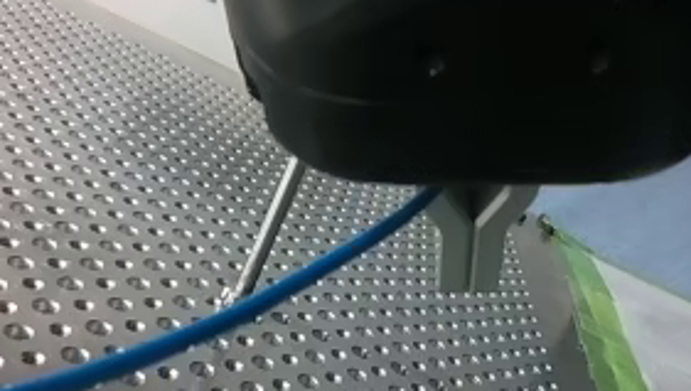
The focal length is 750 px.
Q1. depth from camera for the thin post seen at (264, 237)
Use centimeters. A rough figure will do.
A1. about 33 cm

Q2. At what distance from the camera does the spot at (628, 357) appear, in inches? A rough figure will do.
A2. about 19 in

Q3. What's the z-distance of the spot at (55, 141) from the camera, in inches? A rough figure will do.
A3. about 16 in

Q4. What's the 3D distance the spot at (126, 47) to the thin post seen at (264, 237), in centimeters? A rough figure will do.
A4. about 36 cm

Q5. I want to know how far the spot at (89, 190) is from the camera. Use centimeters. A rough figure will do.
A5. about 38 cm

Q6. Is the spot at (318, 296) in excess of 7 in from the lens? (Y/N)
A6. Y

